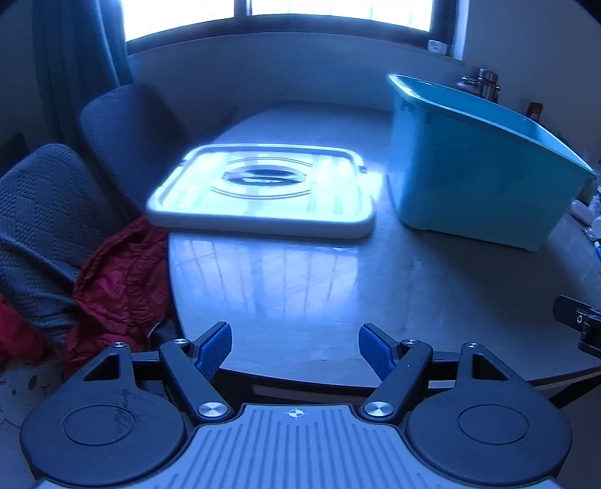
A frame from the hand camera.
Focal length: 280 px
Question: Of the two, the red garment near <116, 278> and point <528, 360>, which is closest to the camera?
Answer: point <528, 360>

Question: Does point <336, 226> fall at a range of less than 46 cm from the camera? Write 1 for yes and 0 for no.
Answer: 1

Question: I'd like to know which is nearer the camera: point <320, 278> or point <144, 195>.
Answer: point <320, 278>

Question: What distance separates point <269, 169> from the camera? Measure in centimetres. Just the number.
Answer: 42.0

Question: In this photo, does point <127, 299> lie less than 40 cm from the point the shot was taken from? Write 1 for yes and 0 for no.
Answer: 0

